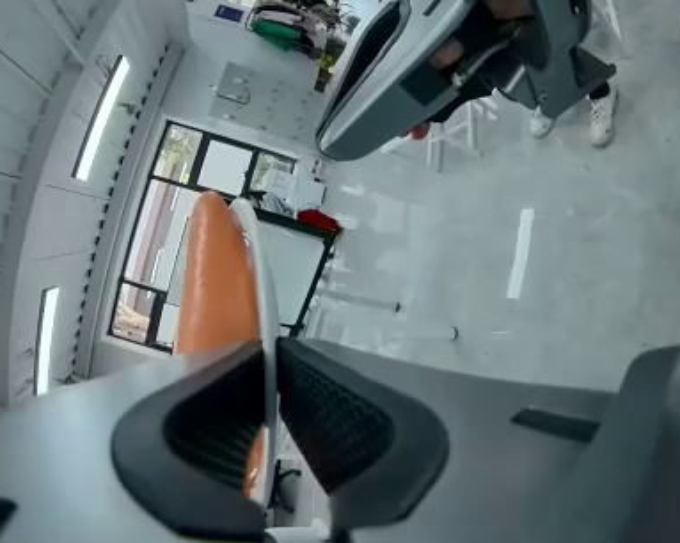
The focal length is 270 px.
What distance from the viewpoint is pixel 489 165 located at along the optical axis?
4.440 ft

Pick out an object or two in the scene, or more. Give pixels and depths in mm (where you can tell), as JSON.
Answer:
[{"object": "food", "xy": [208, 274], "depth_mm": 118}, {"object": "plate", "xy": [261, 284]}]

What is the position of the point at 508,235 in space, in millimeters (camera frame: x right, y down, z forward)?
(803, -140, 1234)

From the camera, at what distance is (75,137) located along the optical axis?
151.8 centimetres

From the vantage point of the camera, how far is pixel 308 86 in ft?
12.029

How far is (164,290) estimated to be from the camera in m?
3.647

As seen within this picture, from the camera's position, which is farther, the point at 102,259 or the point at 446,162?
the point at 102,259

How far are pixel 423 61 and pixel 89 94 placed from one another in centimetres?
313.0

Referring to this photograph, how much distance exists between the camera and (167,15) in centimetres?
205.2

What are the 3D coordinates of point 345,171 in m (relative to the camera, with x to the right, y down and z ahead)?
(0.102, -1.249, 3.255)

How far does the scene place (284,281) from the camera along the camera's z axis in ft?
3.105

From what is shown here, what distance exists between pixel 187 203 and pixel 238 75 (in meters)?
2.103

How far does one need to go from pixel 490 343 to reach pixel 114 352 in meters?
4.588

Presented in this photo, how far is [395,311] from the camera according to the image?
1.903 meters

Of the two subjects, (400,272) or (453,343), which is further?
(400,272)

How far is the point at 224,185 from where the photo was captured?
3.673 m

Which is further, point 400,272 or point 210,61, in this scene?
point 210,61

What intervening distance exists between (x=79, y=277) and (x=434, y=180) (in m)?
4.071
